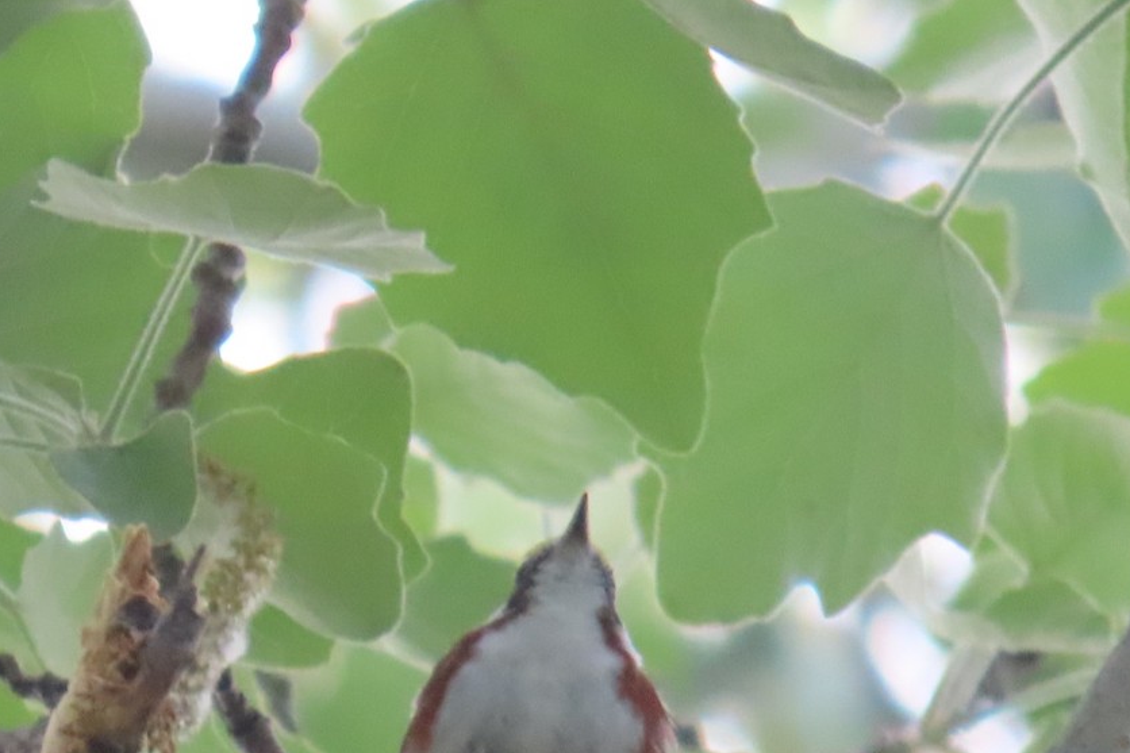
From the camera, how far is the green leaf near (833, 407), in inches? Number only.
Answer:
21.3
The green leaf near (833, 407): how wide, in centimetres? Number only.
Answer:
5.4
